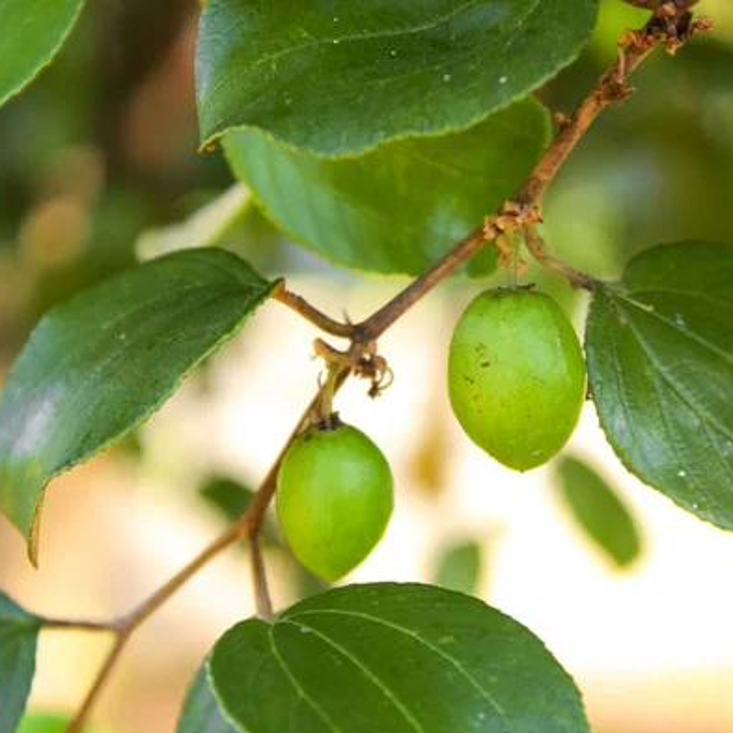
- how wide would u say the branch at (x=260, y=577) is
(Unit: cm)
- Roughly 0.2 centimeters.
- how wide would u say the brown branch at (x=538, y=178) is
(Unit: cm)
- Roughly 0.3 centimeters.
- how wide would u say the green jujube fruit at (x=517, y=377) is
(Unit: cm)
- Roughly 2.2 centimeters.
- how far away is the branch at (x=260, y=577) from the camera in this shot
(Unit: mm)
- Roughly 355 millimeters.
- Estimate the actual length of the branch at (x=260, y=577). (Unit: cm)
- Roughly 1.6 centimeters.
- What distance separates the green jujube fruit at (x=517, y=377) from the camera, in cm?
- Roughly 31.8 centimeters.
